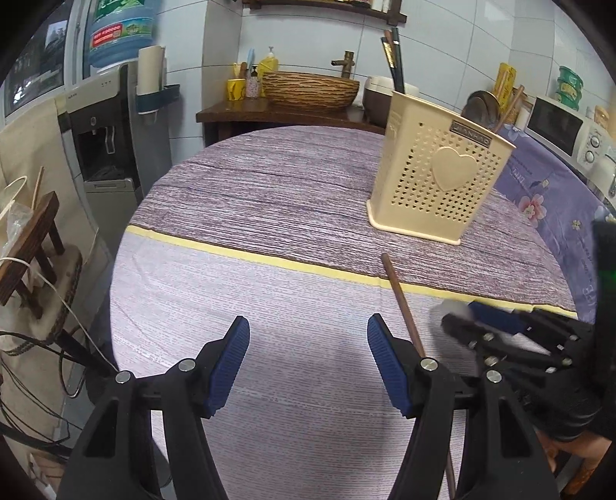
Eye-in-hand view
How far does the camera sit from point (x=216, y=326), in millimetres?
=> I'd estimate 162mm.
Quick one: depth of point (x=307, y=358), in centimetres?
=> Roughly 15.5cm.
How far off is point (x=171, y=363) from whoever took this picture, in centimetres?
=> That's 13.5cm.
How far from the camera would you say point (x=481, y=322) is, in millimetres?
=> 156mm, roughly.
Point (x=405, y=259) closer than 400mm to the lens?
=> yes
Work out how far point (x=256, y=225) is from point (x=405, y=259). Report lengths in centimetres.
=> They're about 16.3cm apart.
